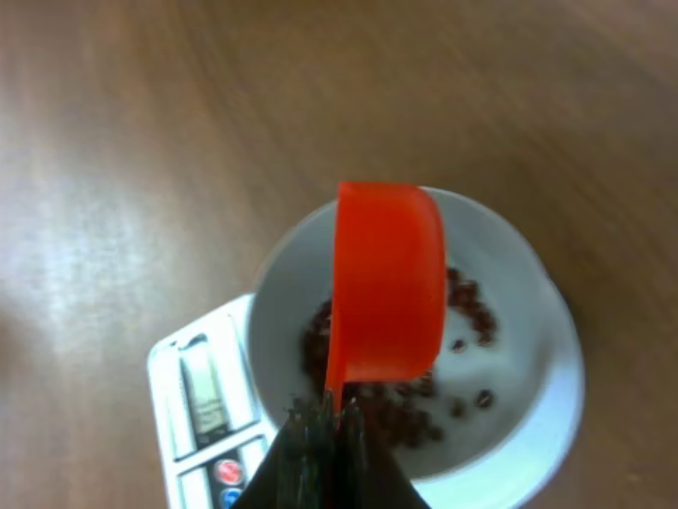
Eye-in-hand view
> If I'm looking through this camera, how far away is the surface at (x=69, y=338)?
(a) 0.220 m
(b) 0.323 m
b
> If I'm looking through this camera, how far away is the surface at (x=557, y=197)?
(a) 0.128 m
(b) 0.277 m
b
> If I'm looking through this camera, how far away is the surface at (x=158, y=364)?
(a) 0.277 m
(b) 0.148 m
a
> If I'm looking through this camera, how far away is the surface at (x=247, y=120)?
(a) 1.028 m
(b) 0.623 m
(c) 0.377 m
c
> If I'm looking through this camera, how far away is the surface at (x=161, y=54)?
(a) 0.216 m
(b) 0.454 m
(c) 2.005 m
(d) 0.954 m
b
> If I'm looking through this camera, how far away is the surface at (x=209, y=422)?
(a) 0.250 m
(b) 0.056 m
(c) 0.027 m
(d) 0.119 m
a
